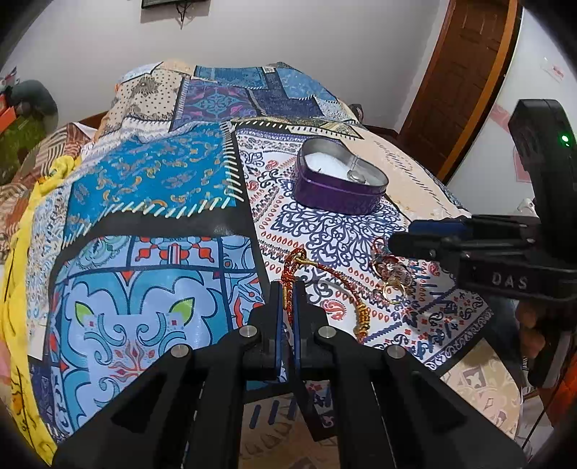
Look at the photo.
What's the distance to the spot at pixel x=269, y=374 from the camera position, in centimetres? Roughly 6.7 centimetres.
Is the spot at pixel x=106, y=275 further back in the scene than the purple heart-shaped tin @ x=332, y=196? Nope.
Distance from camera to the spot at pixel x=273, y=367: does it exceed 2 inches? Yep.
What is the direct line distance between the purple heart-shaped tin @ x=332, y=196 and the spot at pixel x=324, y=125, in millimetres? Roughly 235 millimetres.
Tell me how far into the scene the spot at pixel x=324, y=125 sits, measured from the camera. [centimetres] Roughly 35.9 centimetres.
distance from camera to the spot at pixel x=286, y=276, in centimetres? Roughly 13.4 centimetres.
